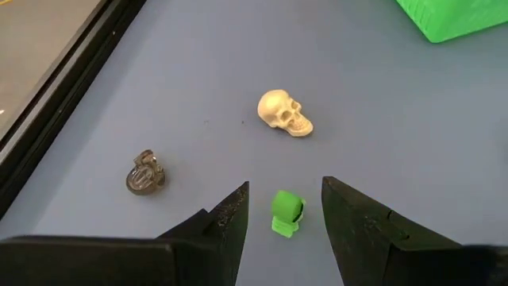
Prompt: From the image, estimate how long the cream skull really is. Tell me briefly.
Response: 3 centimeters.

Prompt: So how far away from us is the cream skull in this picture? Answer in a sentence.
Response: It's roughly 14 centimeters from the lens.

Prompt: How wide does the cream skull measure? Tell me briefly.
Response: The cream skull: about 2 centimeters.

